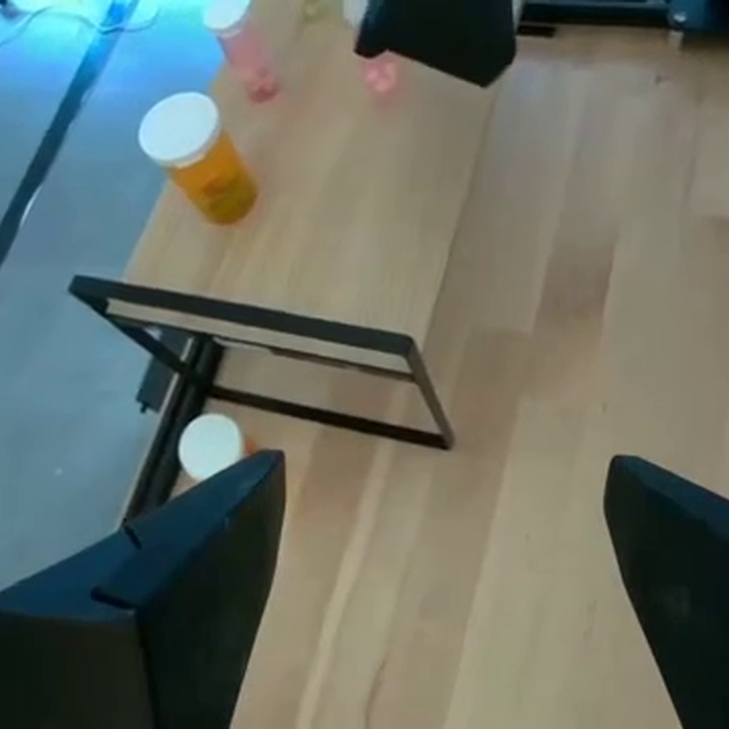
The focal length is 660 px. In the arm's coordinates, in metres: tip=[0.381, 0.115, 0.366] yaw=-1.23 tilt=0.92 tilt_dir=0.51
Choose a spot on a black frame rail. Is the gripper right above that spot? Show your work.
Black frame rail: pixel (195, 367)
Spot straight below the gripper: (527, 695)
Offset right in the image ≈ -0.232 m
Offset up in the image ≈ 0.233 m
Image right, in the arm's axes = (cos(yaw), sin(yaw)) = (cos(-1.23), sin(-1.23)) = (0.334, -0.942)
Image up, in the arm's axes = (-sin(yaw), cos(yaw)) = (0.942, 0.334)
Move = offset right × image right + offset up × image up = -0.232 × (0.334, -0.942) + 0.233 × (0.942, 0.334) = (0.142, 0.296) m
Goal = tip + move = (0.381, 0.115) + (0.142, 0.296) = (0.523, 0.411) m
Length of the move = √(0.142² + 0.296²) = 0.328 m
Lined up (within 0.02 m)? 0.328 ≥ 0.02, so no
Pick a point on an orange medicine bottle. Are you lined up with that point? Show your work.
Orange medicine bottle: pixel (187, 142)
Spot straight below the gripper: (527, 695)
Offset right in the image ≈ -0.146 m
Offset up in the image ≈ 0.249 m
Image right, in the arm's axes = (cos(yaw), sin(yaw)) = (cos(-1.23), sin(-1.23)) = (0.334, -0.942)
Image up, in the arm's axes = (-sin(yaw), cos(yaw)) = (0.942, 0.334)
Move = offset right × image right + offset up × image up = -0.146 × (0.334, -0.942) + 0.249 × (0.942, 0.334) = (0.186, 0.221) m
Goal = tip + move = (0.381, 0.115) + (0.186, 0.221) = (0.567, 0.336) m
Length of the move = √(0.186² + 0.221²) = 0.289 m
Lined up (within 0.02 m)? 0.289 ≥ 0.02, so no
